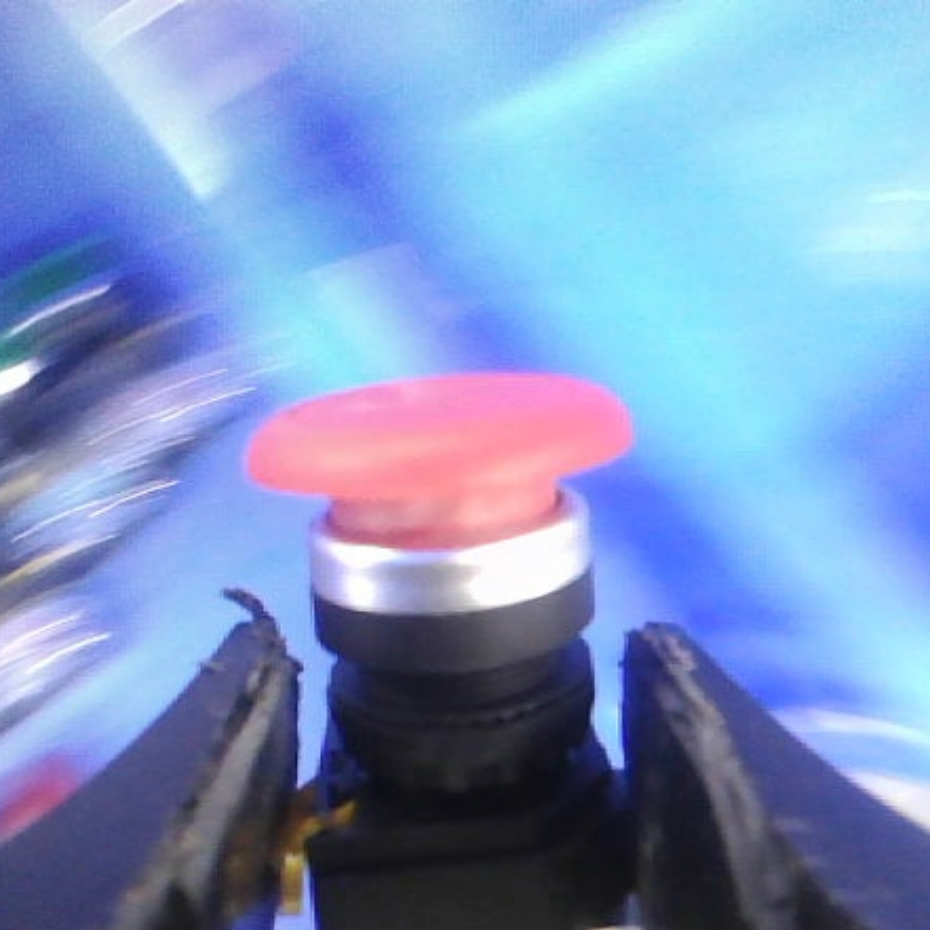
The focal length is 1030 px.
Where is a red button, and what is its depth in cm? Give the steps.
Position in the image: (435, 462)
Opposite edges: (257, 482), (631, 441)
Size in pixels = sqrt((631 - 257)^2 + (482 - 441)^2) = 376 px
Real size: about 3.4 cm
Distance from the camera = focal length * real size / size in pixels = 1030 * 3.4 / 376 = 9.3 cm
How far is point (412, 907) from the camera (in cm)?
8.9
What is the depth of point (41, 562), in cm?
32.5
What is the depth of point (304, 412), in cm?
9.5
